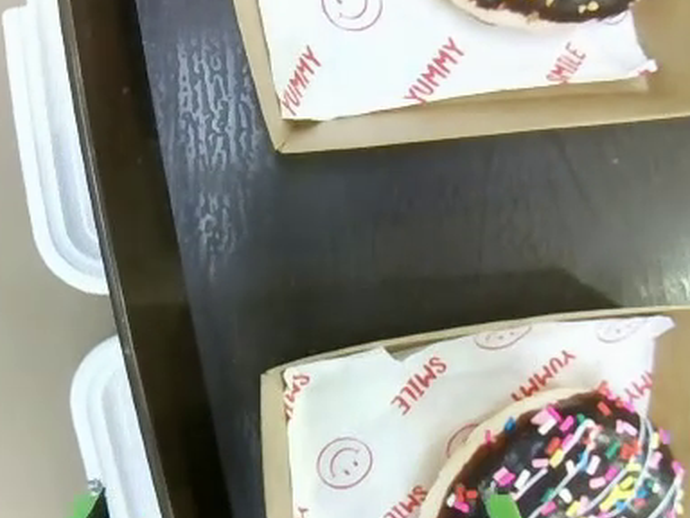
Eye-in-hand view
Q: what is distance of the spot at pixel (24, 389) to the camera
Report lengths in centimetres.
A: 37.8 cm
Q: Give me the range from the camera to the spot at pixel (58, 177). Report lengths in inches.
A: 14.0 in
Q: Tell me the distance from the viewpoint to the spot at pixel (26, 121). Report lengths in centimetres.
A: 33.9 cm
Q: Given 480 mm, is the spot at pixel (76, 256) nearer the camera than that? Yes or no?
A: Yes
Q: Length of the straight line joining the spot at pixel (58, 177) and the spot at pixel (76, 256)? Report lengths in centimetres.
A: 4.9 cm
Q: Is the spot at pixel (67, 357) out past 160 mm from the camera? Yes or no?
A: Yes
